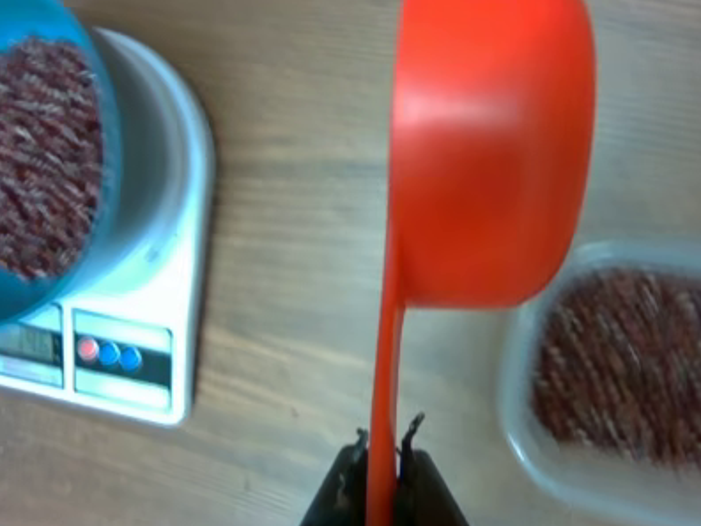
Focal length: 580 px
depth of point (305, 505) relative to point (553, 147), how much more
No need to be exact.

about 26 cm

depth of point (163, 487) relative to point (512, 133), how much more
No need to be exact.

about 29 cm

depth of point (631, 395) relative to point (469, 261), how much more
No need to be exact.

about 17 cm

Point (512, 133) to point (469, 261), how far? No need to be exact.

about 2 cm

Estimate the distance between the camera and point (130, 13). No need to be exact.

about 35 cm

